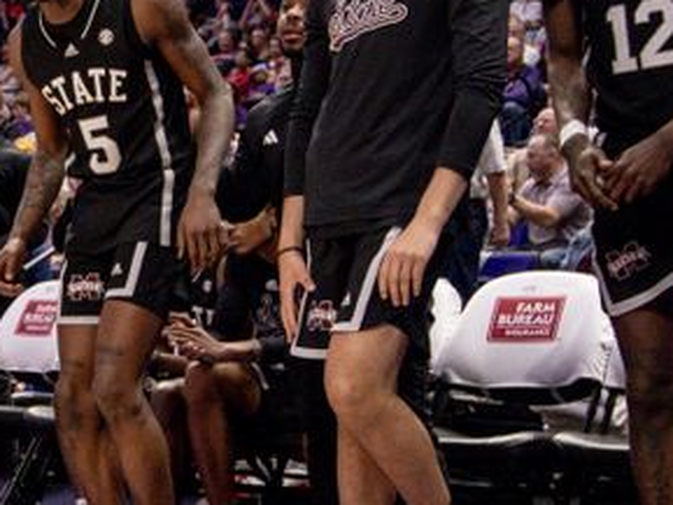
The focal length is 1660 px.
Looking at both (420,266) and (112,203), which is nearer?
(420,266)

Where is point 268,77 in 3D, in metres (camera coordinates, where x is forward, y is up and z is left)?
(14.16, 1.49, 0.57)

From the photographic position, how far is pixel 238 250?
558 cm

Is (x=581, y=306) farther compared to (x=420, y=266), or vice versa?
(x=581, y=306)

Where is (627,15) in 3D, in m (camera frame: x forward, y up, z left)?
(3.92, 0.57, -0.70)

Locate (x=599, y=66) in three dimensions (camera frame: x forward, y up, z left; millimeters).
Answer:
(4018, 457, -645)

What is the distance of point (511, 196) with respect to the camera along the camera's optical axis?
8.20 meters

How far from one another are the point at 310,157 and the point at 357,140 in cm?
16

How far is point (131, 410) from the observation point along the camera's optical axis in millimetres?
4614

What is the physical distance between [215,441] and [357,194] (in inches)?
69.3

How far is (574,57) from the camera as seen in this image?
4.11 meters

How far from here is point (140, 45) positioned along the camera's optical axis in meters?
4.83

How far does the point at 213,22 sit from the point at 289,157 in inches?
583

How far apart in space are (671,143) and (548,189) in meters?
4.04

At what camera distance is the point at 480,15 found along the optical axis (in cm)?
388

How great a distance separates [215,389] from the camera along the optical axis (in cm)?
549

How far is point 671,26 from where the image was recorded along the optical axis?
3856 millimetres

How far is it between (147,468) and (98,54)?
1.20 m

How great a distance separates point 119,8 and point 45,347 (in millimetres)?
2012

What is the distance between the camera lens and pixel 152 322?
466 cm

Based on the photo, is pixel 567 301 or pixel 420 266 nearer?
pixel 420 266
